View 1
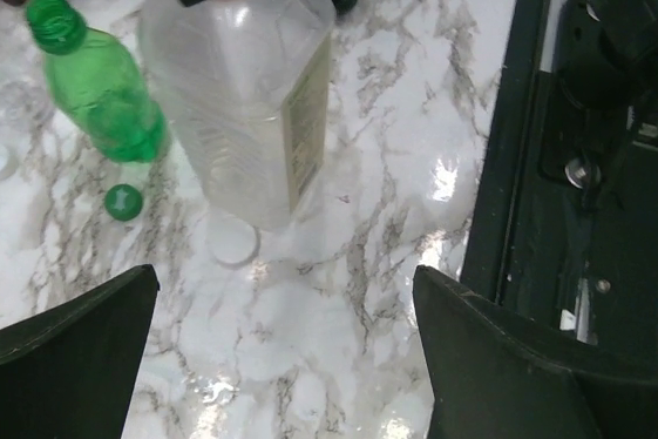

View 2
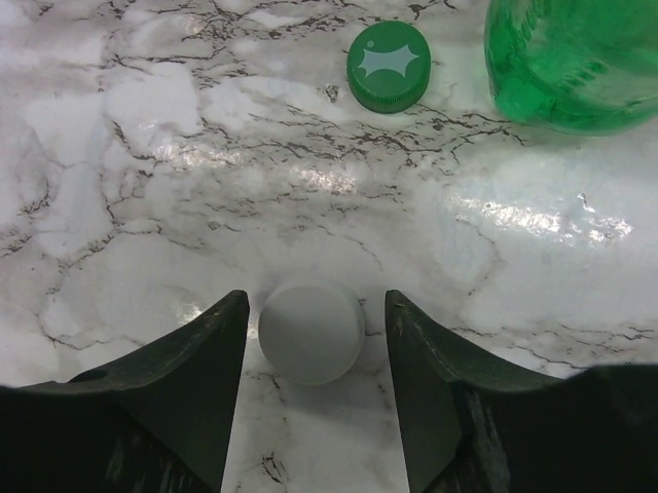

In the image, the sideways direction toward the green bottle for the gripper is right.
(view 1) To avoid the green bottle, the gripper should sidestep right.
